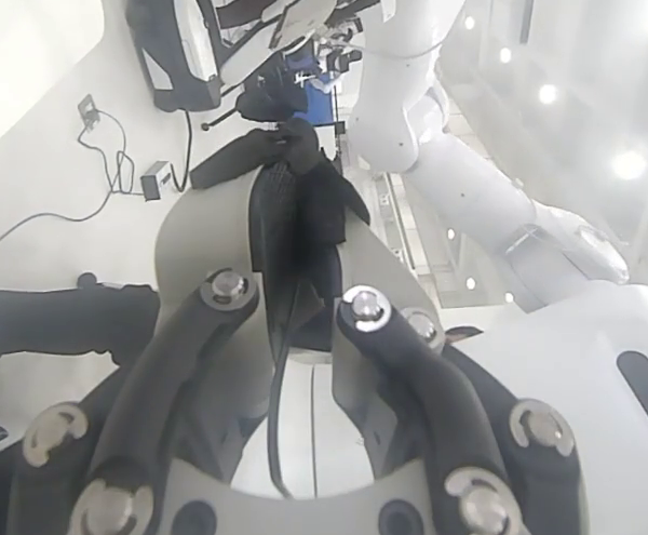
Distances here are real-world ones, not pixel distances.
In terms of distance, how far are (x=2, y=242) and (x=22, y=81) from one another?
3.665ft

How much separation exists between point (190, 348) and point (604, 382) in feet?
1.369

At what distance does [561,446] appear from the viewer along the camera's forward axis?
0.077m

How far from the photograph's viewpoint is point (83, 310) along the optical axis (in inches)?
41.93

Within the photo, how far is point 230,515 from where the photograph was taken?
0.069 m

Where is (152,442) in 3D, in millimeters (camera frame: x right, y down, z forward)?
(-25, 24, 75)

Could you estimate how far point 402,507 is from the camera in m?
0.071

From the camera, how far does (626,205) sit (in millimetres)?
4874

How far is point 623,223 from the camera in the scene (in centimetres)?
497.9

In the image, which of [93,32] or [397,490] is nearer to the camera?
[397,490]

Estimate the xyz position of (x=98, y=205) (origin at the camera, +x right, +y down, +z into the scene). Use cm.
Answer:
(-90.0, -26.2, 187.2)

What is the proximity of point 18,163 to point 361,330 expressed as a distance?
1.657 metres

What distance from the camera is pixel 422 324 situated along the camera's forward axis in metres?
0.096

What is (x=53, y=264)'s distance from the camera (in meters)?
1.588

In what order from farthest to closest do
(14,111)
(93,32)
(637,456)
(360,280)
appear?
1. (93,32)
2. (14,111)
3. (637,456)
4. (360,280)

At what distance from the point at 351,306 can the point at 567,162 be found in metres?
6.151

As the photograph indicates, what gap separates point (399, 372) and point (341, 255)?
3.2 centimetres

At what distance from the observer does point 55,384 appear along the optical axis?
5.265ft

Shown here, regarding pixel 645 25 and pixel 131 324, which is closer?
pixel 131 324

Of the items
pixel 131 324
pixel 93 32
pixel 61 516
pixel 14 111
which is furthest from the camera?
pixel 131 324

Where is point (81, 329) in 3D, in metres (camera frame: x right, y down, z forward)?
(-0.526, 0.119, 1.064)

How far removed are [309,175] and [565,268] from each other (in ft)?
1.822

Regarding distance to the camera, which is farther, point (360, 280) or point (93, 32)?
point (93, 32)
